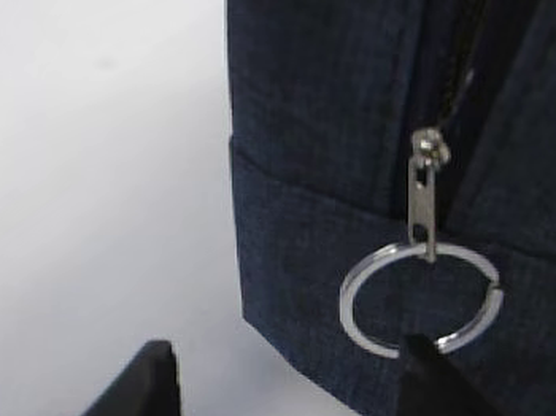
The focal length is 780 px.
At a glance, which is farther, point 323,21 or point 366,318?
point 366,318

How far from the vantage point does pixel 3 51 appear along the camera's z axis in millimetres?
430

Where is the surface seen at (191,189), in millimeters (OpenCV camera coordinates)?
(-34, -7, 304)

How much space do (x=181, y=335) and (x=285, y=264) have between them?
8.1 centimetres

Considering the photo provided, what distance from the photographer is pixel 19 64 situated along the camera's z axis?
1.360 feet

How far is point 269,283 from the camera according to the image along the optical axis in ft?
0.62

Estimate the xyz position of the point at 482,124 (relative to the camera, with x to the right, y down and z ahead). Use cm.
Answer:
(3.1, -1.3, 11.8)

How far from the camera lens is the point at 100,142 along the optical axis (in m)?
0.34

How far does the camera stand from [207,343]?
9.52 inches

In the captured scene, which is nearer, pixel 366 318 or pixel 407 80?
pixel 407 80

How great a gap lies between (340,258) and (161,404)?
66 mm

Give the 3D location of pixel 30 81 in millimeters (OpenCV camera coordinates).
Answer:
(-124, -63, 397)

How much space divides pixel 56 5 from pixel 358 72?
377 millimetres

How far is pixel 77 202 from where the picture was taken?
12.26 inches

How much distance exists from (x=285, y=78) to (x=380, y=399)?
86 millimetres

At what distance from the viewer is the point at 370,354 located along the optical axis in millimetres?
175

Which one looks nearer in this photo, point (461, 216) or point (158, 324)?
point (461, 216)

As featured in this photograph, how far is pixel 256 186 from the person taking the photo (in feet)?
0.54

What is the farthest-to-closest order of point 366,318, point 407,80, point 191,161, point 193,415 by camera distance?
point 191,161 → point 193,415 → point 366,318 → point 407,80

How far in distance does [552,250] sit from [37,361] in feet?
0.57

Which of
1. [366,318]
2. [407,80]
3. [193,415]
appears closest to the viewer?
[407,80]

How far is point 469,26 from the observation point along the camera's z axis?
11.7 cm

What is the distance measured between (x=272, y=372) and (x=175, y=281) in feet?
0.18
